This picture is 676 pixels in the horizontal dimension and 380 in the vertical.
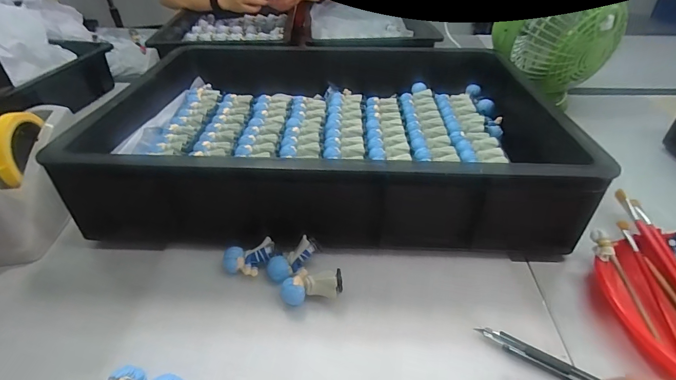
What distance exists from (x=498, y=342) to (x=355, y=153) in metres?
0.287

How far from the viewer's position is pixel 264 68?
0.725 meters

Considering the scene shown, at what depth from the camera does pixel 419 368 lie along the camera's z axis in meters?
0.325

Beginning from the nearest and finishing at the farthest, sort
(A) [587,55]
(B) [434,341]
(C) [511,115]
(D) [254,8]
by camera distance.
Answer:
(B) [434,341], (C) [511,115], (A) [587,55], (D) [254,8]

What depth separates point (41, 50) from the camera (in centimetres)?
66.5

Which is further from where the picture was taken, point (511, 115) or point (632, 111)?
point (632, 111)

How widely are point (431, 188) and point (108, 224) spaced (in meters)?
0.373

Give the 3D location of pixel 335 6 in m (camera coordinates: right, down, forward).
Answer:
(-0.009, -0.561, 1.120)

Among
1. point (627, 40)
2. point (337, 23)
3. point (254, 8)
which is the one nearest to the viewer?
point (254, 8)

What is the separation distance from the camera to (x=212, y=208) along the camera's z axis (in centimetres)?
41.2

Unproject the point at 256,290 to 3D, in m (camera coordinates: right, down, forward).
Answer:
(-0.086, 0.106, 0.388)

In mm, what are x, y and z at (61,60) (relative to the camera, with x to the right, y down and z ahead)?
(-544, -255, 721)

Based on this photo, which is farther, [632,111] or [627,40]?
[627,40]

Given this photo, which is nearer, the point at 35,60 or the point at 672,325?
the point at 672,325

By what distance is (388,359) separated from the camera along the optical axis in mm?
333

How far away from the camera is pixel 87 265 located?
41.7 cm

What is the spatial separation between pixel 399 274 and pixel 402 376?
109 mm

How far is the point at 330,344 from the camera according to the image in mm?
344

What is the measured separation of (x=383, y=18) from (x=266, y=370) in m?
1.071

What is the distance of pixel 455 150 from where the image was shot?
1.677ft

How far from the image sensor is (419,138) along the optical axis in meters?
0.537

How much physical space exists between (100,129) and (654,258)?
661 mm

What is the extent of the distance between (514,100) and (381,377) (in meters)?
0.442
